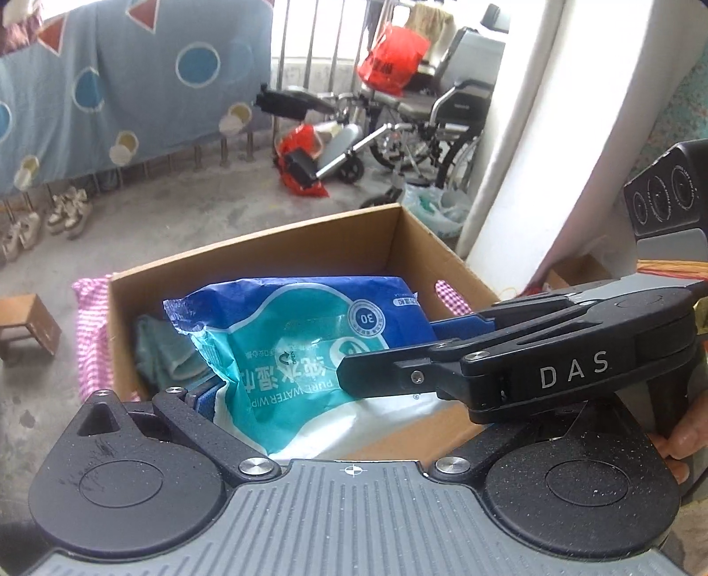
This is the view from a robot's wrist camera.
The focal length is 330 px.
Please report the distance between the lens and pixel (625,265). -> 1.024m.
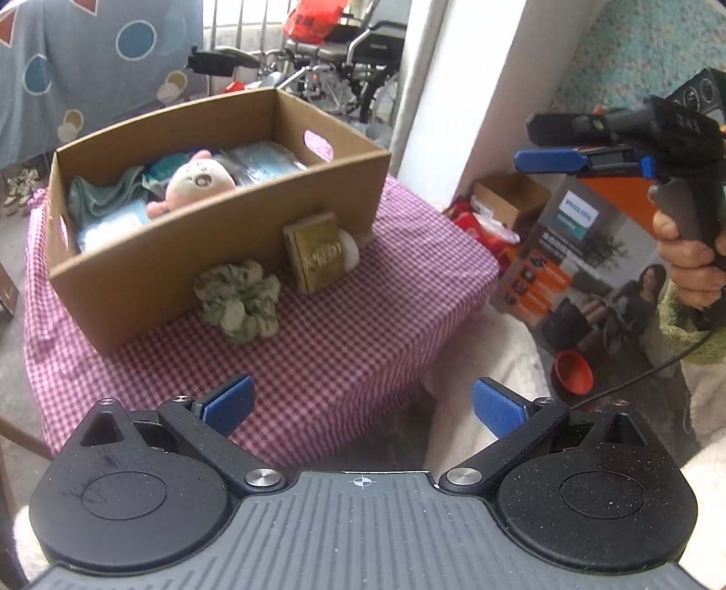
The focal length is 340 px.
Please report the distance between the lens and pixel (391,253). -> 0.421m.
